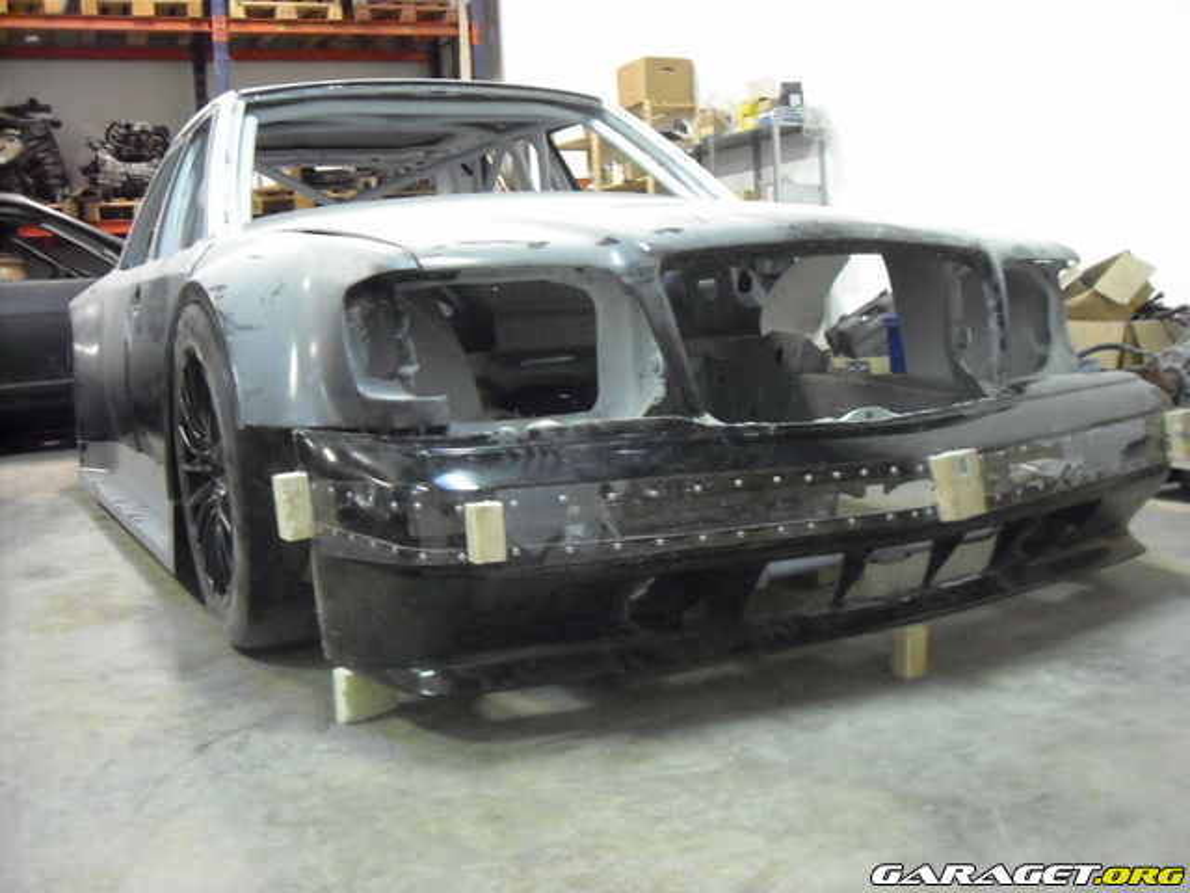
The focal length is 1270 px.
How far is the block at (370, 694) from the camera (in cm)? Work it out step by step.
Edge pixels: (332, 698), (401, 698)
Physical size ≈ 10.5 cm
Apparent size = 401 − 332 = 69 px
Distance = focal length × physical size ÷ apparent size = 1270 × 10.5 ÷ 69 = 193.3 cm
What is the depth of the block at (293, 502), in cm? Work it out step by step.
Edge pixels: (289, 472), (297, 542)
Physical size ≈ 11.2 cm
Apparent size = √((297 − 289)² + (542 − 472)²) = 70 px
Distance = focal length × physical size ÷ apparent size = 1270 × 11.2 ÷ 70 = 203.2 cm
